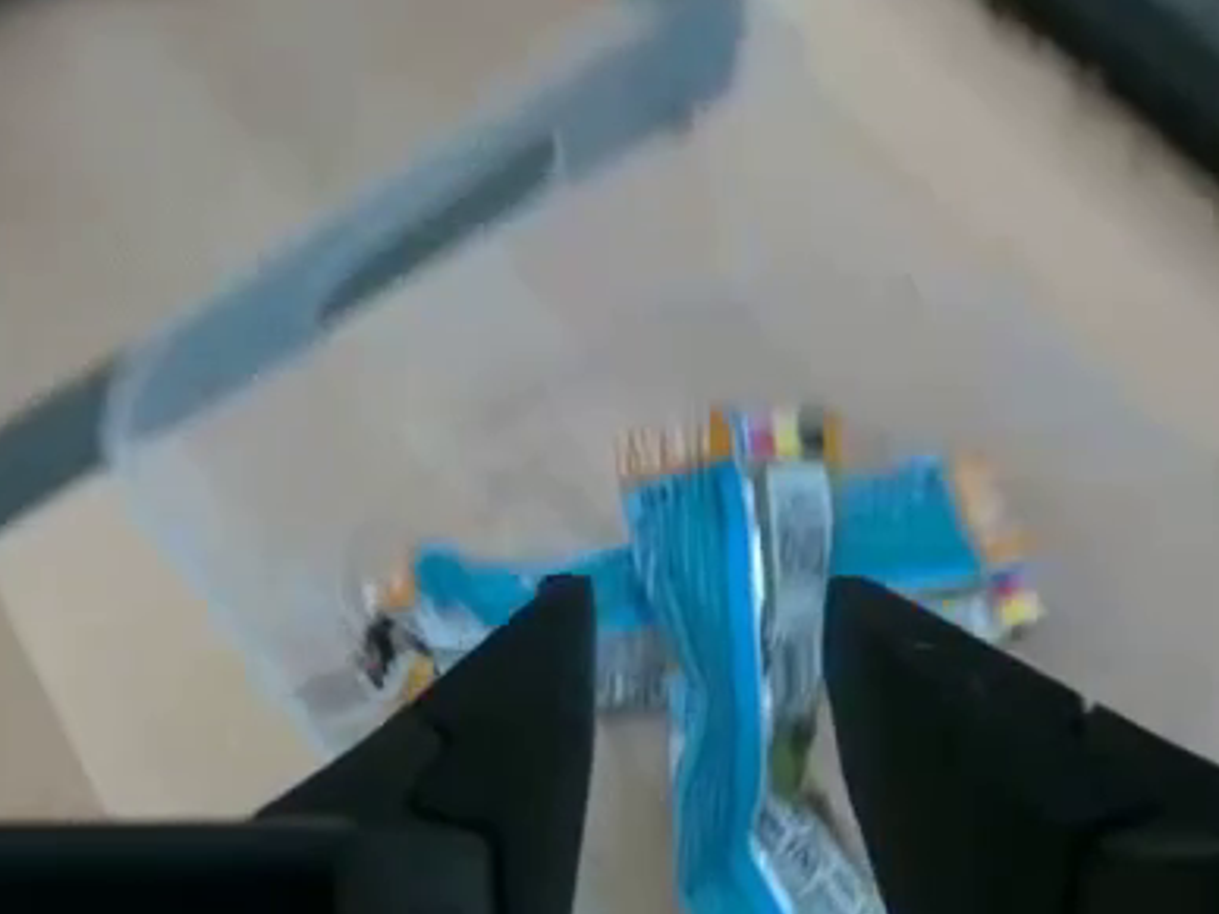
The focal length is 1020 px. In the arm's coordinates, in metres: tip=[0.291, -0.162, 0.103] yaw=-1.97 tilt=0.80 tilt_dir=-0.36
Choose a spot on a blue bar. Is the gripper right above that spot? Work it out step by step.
Blue bar: pixel (711, 654)
Going straight down, the gripper lands at: (691, 741)
Gap right in the image ≈ 0.004 m
Gap up in the image ≈ 0.014 m
Image right, in the arm's axes = (cos(yaw), sin(yaw)) = (cos(-1.97), sin(-1.97)) = (-0.389, -0.921)
Image up, in the arm's axes = (-sin(yaw), cos(yaw)) = (0.921, -0.389)
Move = gap right × image right + gap up × image up = 0.004 × (-0.389, -0.921) + 0.014 × (0.921, -0.389) = (0.011, -0.009) m
New position = tip + move = (0.291, -0.162) + (0.011, -0.009) = (0.302, -0.171) m
Length of the move = √(0.011² + (-0.009)²) = 0.014 m
Lined up (within 0.02 m)? 0.014 < 0.02, so yes
